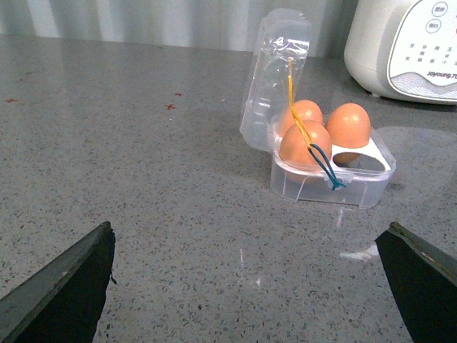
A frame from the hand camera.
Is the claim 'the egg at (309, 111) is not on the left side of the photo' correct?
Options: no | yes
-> yes
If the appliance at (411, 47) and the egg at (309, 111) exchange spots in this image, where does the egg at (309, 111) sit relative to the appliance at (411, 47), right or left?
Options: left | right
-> right
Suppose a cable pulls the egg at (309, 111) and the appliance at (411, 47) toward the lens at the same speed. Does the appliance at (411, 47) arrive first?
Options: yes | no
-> no
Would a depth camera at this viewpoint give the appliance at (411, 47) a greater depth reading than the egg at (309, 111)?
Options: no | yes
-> yes
